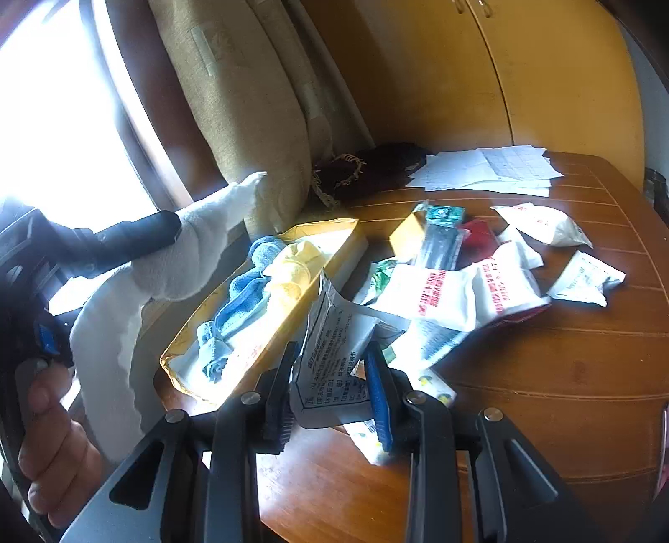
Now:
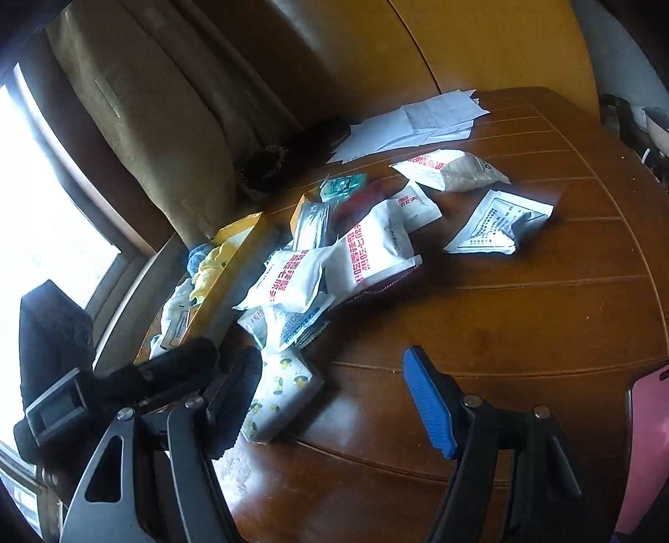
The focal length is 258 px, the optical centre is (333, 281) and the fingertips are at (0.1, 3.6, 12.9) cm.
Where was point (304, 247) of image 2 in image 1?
[436, 267]
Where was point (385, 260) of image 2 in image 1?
[524, 295]
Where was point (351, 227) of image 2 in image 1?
[480, 258]
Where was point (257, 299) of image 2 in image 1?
[399, 310]
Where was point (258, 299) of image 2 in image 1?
[400, 311]
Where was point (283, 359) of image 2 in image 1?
[422, 376]
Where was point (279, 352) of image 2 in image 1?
[419, 369]
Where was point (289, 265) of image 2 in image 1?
[432, 282]
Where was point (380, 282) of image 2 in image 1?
[515, 314]
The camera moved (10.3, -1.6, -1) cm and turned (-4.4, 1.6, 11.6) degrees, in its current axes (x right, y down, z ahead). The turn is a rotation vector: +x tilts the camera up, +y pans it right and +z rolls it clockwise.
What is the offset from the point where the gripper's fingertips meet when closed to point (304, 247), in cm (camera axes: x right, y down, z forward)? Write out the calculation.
Same point in image 1: (436, 267)
Lens distortion: small
Without the rotation = (436, 267) rotated by (4.4, -1.6, -11.6) degrees = (422, 228)
Disparity in x = 422 - 304 = 118 px
Pixels from centre = 422 - 333 = 89 px
Depth = (focal length * move right - pixels from centre * move ahead) / disparity = (258 * 10.3 - 89 * (-1)) / 118 = (2657.4 - (-89)) / 118 = 2746.4 / 118 = 23.3 cm
Right of the camera = (x - centre x) * depth / focal length = (304 - 333) * 23.3 / 258 = -2.6 cm
Down from the camera = (y - centre y) * depth / focal length = (247 - 281) * 23.3 / 258 = -3.1 cm
From the fingertips = (right, down, depth) - fingertips = (-2.6, -3.1, 23.3) - (0.1, 3.6, 12.9) = (-2.7, -6.7, 10.4) cm
If I closed now, would that point be between the fingertips? no
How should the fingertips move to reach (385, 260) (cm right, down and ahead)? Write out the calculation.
Same point in image 1: (524, 295)
Lens distortion: too large to triangulate
Estimated depth: about 16.4 cm
Right of the camera = (x - centre x) * depth / focal length = (385 - 333) * 16.4 / 258 = 3.3 cm
Down from the camera = (y - centre y) * depth / focal length = (260 - 281) * 16.4 / 258 = -1.3 cm
From the fingertips = (right, down, depth) - fingertips = (3.3, -1.3, 16.4) - (0.1, 3.6, 12.9) = (3.2, -4.9, 3.5) cm
If I closed now, would that point be between the fingertips? no
